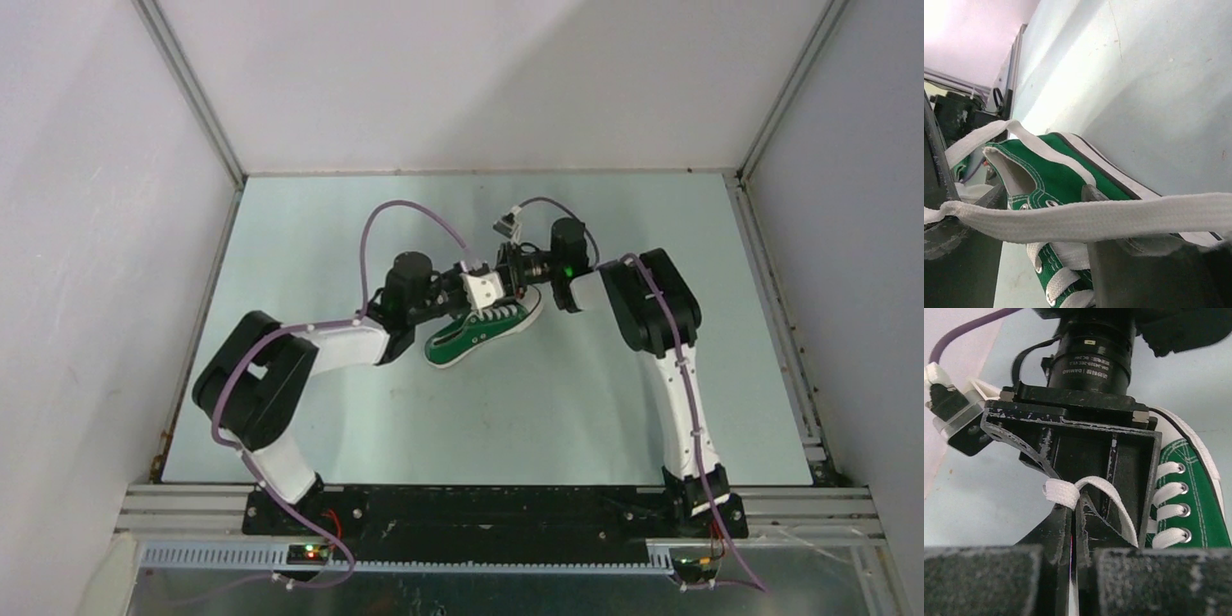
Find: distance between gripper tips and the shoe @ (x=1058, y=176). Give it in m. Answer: 0.035 m
